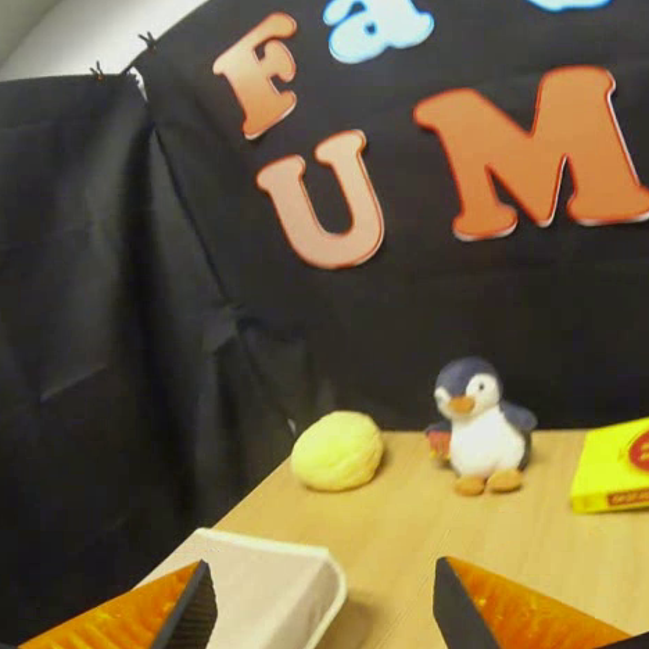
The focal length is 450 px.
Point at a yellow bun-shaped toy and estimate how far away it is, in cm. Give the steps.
Pixel: (340, 448)
Edges: (293, 450), (383, 450)
Apparent size = 383 - 293 = 90 px
Real size ~ 15.9 cm
Distance from the camera = focal length * real size / apparent size = 450 * 15.9 / 90 = 79.5 cm
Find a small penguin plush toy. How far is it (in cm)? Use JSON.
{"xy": [488, 427], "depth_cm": 65.9}
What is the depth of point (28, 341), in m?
0.897
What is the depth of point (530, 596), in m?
0.108
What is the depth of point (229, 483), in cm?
126.4
